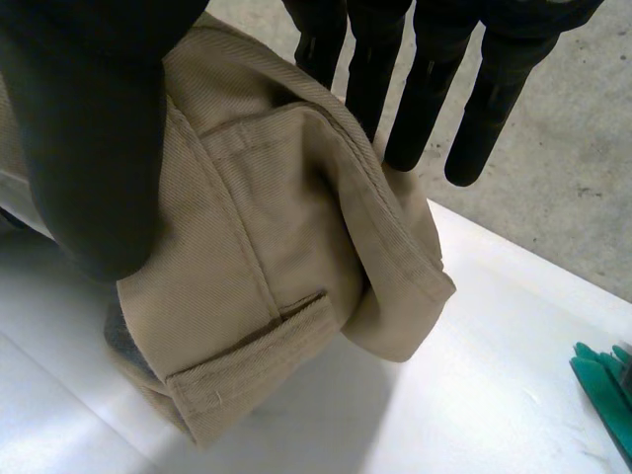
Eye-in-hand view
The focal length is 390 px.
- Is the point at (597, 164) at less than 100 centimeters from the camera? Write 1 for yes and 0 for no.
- 1
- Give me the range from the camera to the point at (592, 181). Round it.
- 51 centimeters
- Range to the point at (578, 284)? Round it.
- 47 centimeters
